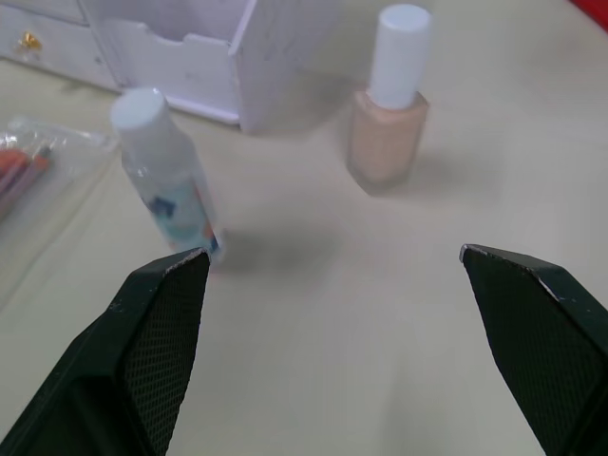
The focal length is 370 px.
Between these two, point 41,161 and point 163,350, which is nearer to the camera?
point 163,350

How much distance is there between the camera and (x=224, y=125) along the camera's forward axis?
29.2 cm

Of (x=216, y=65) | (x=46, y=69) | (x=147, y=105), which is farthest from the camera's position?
(x=46, y=69)

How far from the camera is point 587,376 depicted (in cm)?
5.9

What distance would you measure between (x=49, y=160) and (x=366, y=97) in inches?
9.27

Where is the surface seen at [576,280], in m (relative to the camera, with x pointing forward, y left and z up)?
(0.070, -0.052, -0.011)

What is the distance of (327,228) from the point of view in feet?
0.766

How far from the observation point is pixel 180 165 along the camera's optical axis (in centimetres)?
15.6

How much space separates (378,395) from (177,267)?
0.127 meters

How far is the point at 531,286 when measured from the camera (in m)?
0.072

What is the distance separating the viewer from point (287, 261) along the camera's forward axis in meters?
0.220

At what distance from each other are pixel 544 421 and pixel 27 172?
0.319 m

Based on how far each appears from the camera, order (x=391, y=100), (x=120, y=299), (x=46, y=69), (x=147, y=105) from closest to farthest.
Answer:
(x=120, y=299) → (x=147, y=105) → (x=391, y=100) → (x=46, y=69)

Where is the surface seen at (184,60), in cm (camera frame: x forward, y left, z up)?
(25.5, 8.2, 11.1)

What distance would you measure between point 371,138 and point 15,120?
0.291 metres

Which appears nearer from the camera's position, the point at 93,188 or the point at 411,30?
the point at 411,30

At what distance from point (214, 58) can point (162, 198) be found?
12.5 centimetres

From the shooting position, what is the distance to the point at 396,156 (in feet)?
0.729

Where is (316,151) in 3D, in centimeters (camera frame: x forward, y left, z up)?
(27.3, -0.9, 5.2)

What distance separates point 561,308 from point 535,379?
0.66 inches

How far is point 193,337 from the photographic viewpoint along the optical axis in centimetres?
8.6

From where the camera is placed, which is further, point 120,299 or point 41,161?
point 41,161

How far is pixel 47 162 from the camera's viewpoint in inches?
10.75
